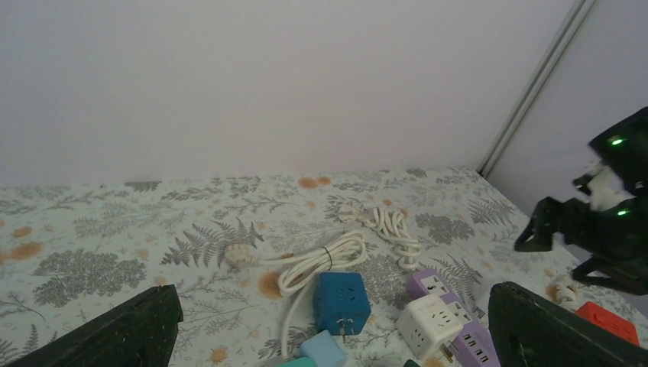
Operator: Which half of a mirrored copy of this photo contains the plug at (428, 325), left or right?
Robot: left
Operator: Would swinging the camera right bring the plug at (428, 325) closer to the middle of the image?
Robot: yes
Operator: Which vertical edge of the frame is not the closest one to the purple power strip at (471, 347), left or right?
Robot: left
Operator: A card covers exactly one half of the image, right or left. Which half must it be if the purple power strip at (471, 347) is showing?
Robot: left
